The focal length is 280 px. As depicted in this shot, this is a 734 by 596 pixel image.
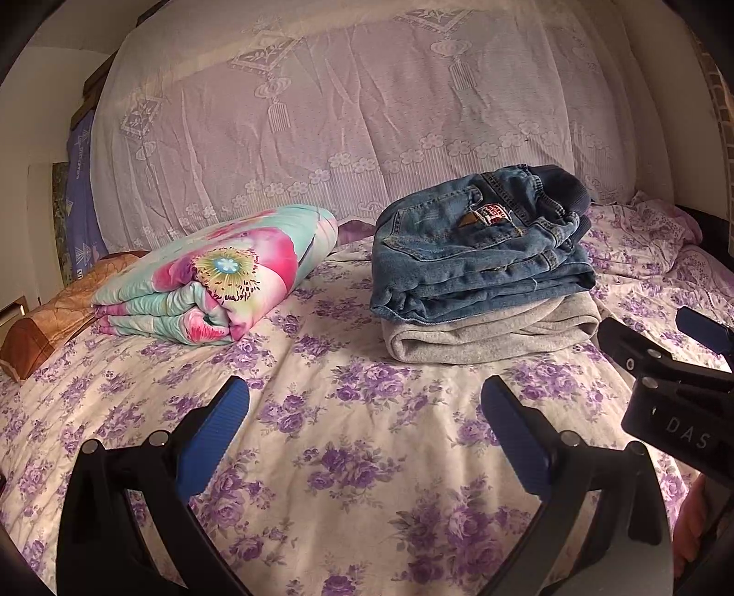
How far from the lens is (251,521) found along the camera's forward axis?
124 millimetres

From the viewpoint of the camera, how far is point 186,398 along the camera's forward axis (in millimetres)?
216

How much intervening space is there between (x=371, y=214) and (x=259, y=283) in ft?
1.28

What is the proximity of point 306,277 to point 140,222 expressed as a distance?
2.239 feet

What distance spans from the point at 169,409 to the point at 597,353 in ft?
1.41

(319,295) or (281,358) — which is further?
(319,295)

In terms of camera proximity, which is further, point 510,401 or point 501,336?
point 501,336

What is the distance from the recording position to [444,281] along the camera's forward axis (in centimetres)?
23.7

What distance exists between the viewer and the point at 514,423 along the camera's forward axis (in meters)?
0.08

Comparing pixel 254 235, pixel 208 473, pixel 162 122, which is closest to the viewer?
pixel 208 473

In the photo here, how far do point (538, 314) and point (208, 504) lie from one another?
320mm

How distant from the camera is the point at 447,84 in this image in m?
0.49

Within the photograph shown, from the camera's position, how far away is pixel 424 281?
234 mm

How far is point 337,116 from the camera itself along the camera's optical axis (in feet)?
1.86

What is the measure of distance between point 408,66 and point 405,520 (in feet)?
2.49

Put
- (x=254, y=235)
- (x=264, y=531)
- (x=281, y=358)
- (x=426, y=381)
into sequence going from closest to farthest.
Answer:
(x=264, y=531) < (x=426, y=381) < (x=281, y=358) < (x=254, y=235)

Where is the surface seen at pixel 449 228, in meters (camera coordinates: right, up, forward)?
(0.086, 0.073, 0.285)

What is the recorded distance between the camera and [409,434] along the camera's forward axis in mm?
188

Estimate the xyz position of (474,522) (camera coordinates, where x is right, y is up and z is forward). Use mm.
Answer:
(61, -126, 113)

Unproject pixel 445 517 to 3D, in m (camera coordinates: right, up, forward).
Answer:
(0.045, -0.125, 0.121)

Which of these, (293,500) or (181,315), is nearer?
(293,500)

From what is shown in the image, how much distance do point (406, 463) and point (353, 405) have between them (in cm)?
7.4

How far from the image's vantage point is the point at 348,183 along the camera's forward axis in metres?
0.63
